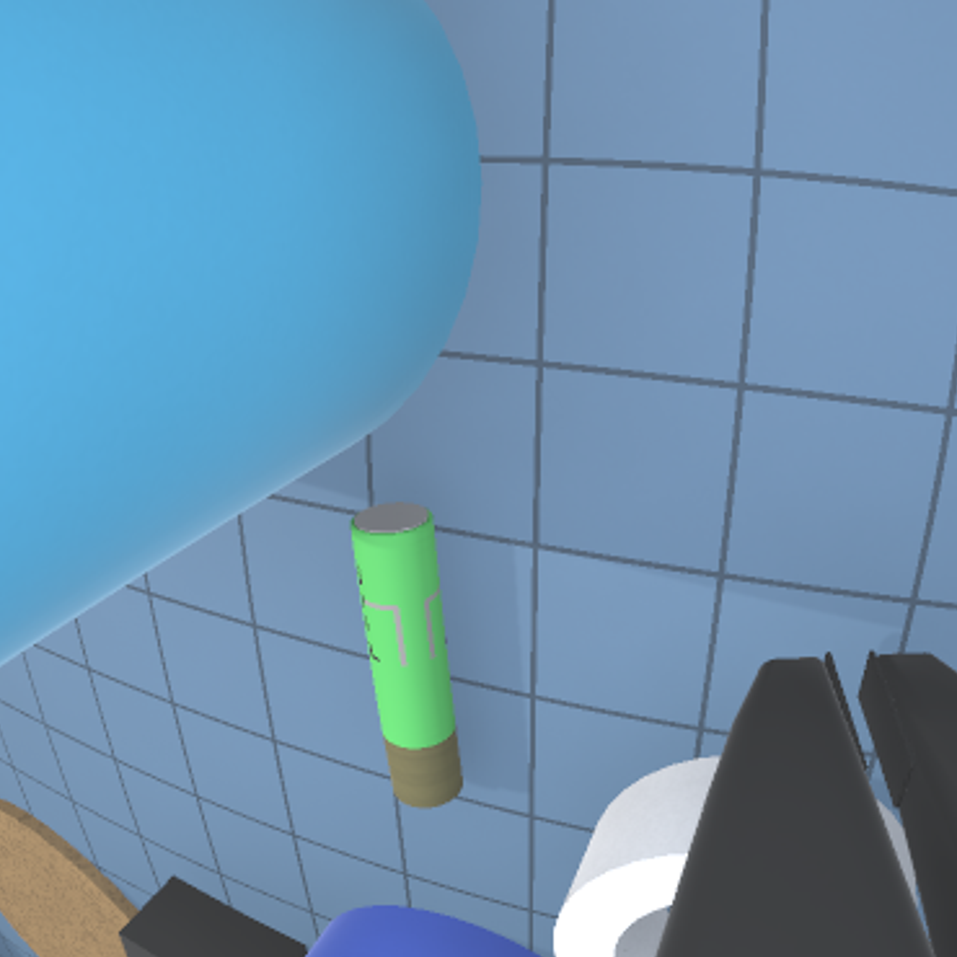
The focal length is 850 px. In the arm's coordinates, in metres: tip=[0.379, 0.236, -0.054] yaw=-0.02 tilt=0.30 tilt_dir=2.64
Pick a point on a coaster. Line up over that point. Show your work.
Coaster: at (55, 903)
Going straight down, the gripper lands at: (845, 640)
Offset right in the image ≈ -0.185 m
Offset up in the image ≈ -0.133 m
Image right, in the arm's axes = (cos(yaw), sin(yaw)) = (cos(-0.02), sin(-0.02)) = (1.000, -0.020)
Image up, in the arm's axes = (-sin(yaw), cos(yaw)) = (0.020, 1.000)
Move = offset right × image right + offset up × image up = -0.185 × (1.000, -0.020) + (-0.133) × (0.020, 1.000) = (-0.188, -0.129) m
New position = tip + move = (0.379, 0.236) + (-0.188, -0.129) = (0.191, 0.107) m
Length of the move = √((-0.188)² + (-0.129)²) = 0.228 m
Already lined up (within 0.02 m)? 0.228 ≥ 0.02, so no
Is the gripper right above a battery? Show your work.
Battery: at (407, 650)
Going straight down, the gripper lands at: (845, 640)
Offset right in the image ≈ -0.053 m
Offset up in the image ≈ -0.005 m
Image right, in the arm's axes = (cos(yaw), sin(yaw)) = (cos(-0.02), sin(-0.02)) = (1.000, -0.020)
Image up, in the arm's axes = (-sin(yaw), cos(yaw)) = (0.020, 1.000)
Move = offset right × image right + offset up × image up = -0.053 × (1.000, -0.020) + (-0.005) × (0.020, 1.000) = (-0.053, -0.004) m
New position = tip + move = (0.379, 0.236) + (-0.053, -0.004) = (0.326, 0.232) m
Length of the move = √((-0.053)² + (-0.004)²) = 0.053 m
Lined up (within 0.02 m)? 0.053 ≥ 0.02, so no
